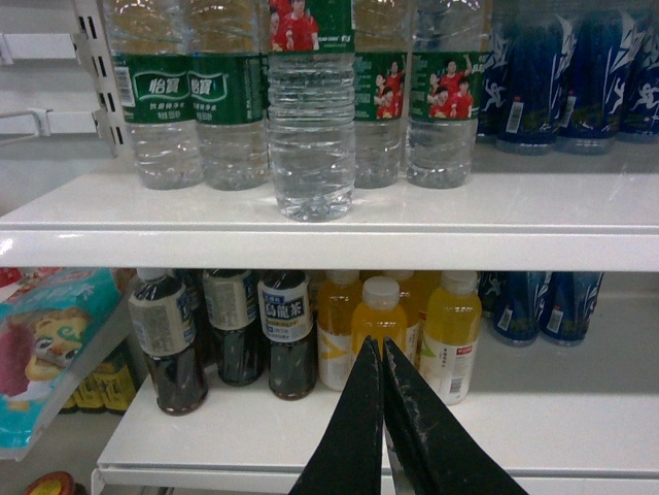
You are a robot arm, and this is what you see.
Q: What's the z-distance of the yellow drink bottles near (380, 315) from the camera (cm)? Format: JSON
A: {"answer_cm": 44.9}
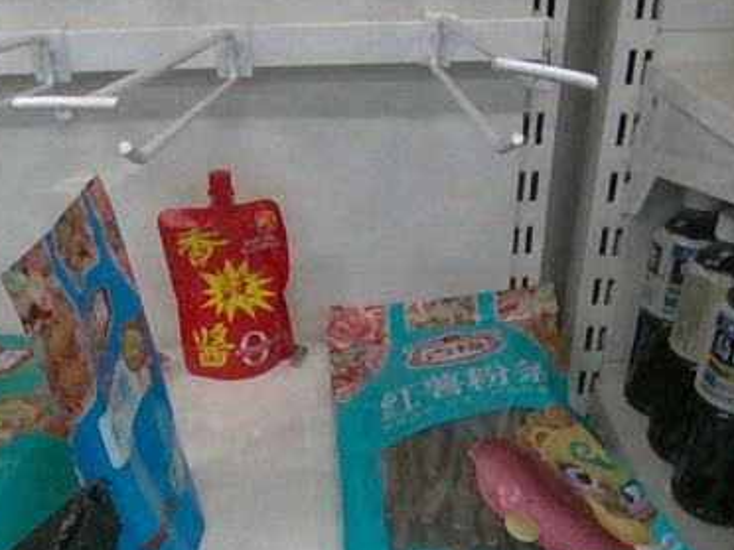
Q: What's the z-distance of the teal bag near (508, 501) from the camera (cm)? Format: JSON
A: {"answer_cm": 46.1}
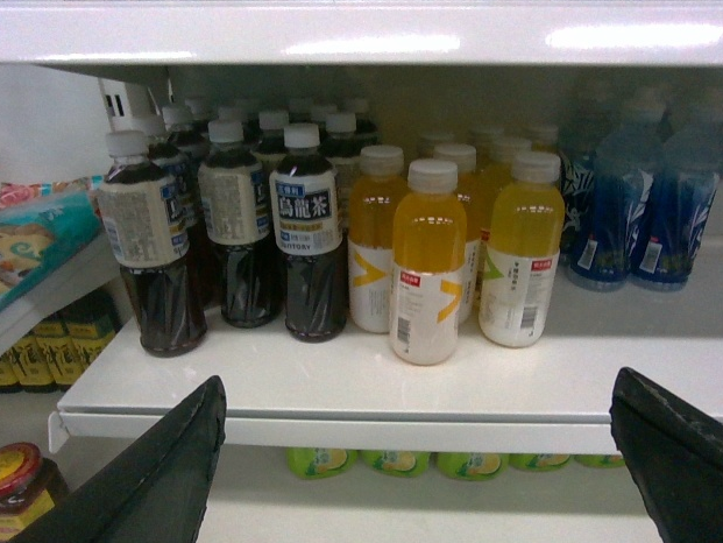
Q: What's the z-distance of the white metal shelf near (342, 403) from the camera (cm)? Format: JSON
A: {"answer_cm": 40.0}
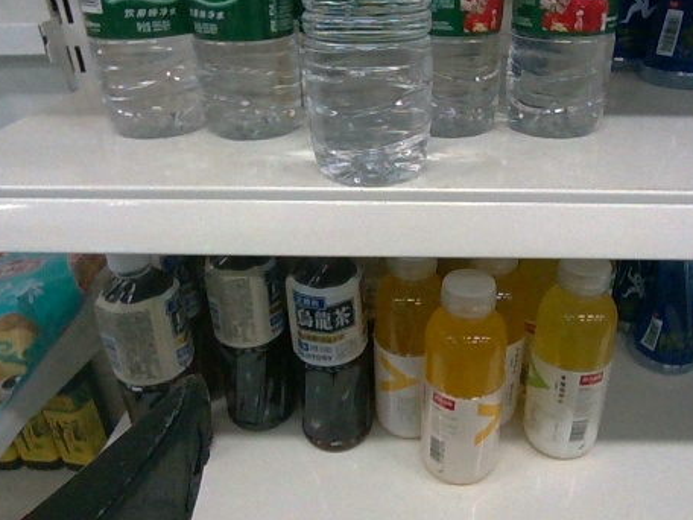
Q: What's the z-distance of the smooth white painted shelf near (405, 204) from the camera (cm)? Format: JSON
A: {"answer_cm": 30.6}
